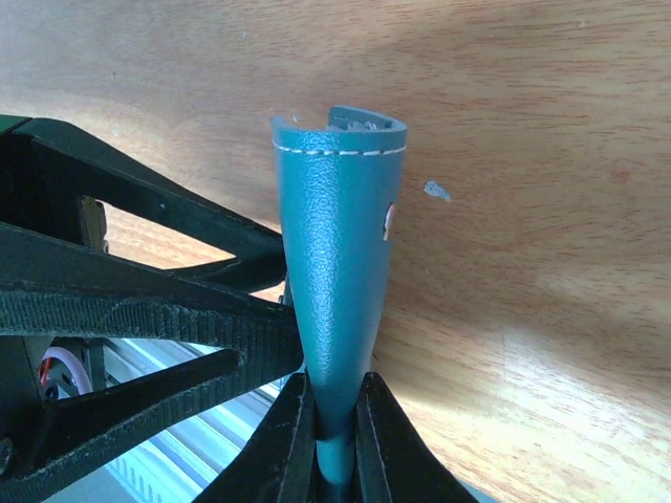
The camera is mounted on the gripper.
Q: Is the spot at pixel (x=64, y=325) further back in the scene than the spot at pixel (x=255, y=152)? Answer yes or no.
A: no
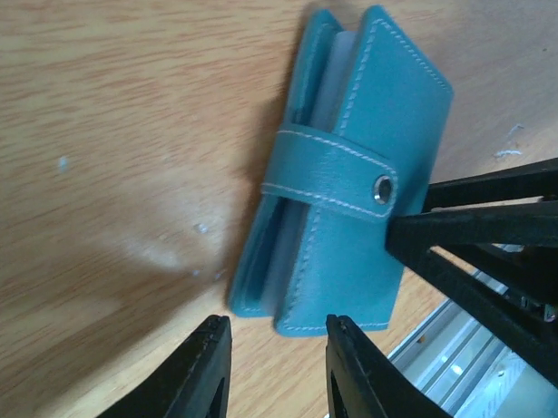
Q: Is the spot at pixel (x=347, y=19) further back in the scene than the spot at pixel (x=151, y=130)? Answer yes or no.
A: yes
